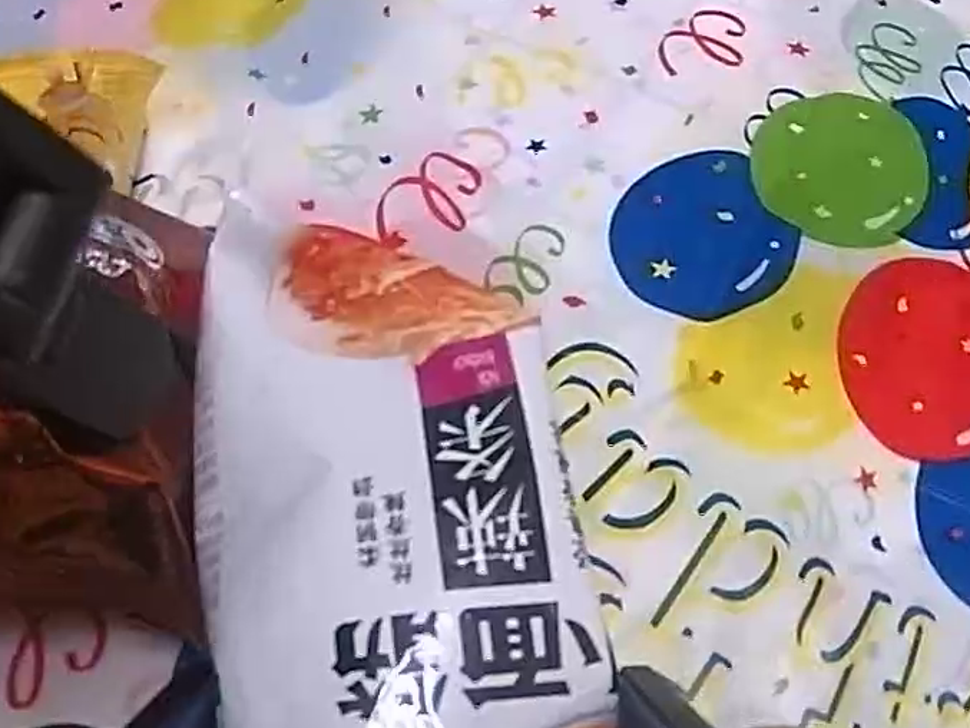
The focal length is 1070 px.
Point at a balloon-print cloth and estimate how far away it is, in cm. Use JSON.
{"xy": [952, 281], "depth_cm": 21.6}
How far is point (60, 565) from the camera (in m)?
0.156
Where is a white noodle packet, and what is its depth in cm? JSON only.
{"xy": [394, 585], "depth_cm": 14.0}
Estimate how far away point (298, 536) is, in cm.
14.6
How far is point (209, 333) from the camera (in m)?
0.167
